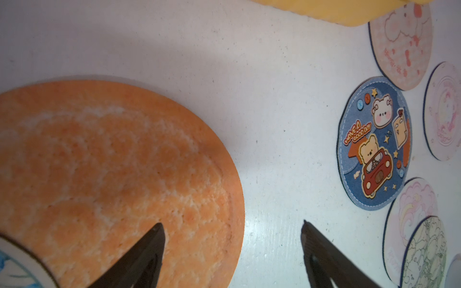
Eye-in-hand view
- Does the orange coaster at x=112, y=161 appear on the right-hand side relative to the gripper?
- No.
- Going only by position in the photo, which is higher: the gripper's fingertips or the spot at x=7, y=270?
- The gripper's fingertips.
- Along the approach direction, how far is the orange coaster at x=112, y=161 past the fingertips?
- About 0.034 meters.
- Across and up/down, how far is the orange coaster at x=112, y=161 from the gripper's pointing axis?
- 0.083 meters left, 0.025 meters up.
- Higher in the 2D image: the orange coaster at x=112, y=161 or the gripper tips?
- The orange coaster at x=112, y=161.
